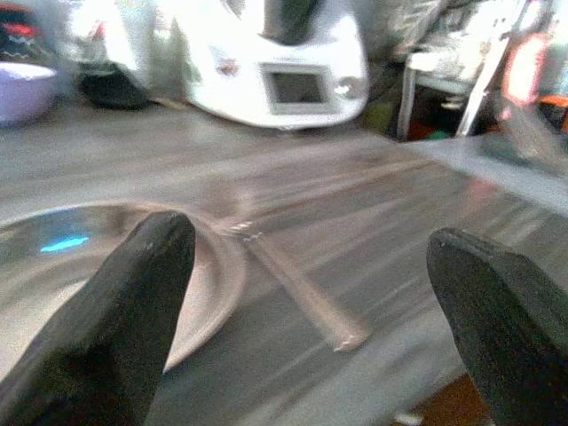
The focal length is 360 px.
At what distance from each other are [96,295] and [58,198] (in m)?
0.307

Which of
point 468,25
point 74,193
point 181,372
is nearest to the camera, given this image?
point 181,372

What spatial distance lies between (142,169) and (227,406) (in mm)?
293

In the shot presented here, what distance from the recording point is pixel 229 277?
22.0 centimetres

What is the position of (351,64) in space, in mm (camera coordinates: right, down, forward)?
(113, -255, 612)

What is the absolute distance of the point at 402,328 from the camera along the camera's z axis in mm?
219

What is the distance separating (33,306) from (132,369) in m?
0.169

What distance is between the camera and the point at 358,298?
0.239 m

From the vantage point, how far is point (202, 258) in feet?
0.791

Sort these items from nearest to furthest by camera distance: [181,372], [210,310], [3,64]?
[181,372]
[210,310]
[3,64]

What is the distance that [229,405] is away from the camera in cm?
16.6

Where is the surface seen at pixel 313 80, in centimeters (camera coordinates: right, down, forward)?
(4.4, -21.2, 57.2)

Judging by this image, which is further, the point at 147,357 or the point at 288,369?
the point at 288,369

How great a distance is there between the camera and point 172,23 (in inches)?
24.43

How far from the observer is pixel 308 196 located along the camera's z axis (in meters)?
0.368

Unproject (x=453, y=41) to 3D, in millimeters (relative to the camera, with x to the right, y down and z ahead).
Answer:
(346, -354, 731)

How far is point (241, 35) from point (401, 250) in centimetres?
41.7

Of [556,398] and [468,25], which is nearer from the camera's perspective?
[556,398]

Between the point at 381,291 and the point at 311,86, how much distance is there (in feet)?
1.343

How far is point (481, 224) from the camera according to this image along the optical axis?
0.348m

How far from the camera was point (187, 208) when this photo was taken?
0.322 m

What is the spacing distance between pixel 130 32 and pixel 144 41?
0.028 metres

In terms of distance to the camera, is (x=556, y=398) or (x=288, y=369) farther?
(x=288, y=369)
